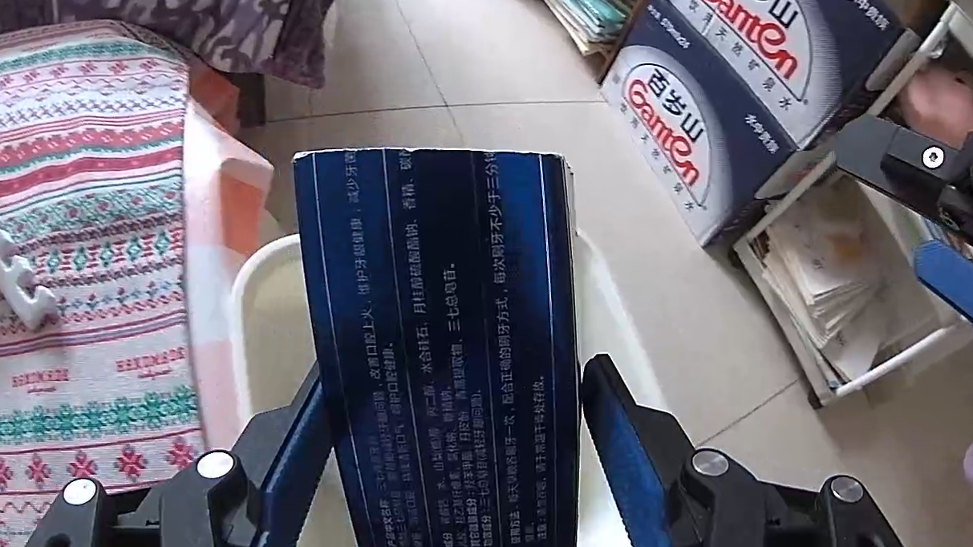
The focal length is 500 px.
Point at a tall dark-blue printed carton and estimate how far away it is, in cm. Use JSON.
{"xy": [439, 284], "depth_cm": 9.6}
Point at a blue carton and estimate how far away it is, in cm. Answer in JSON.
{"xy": [715, 150], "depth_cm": 65.7}
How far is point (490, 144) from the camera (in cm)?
72.5
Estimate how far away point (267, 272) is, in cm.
25.2
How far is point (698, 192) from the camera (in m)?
0.705
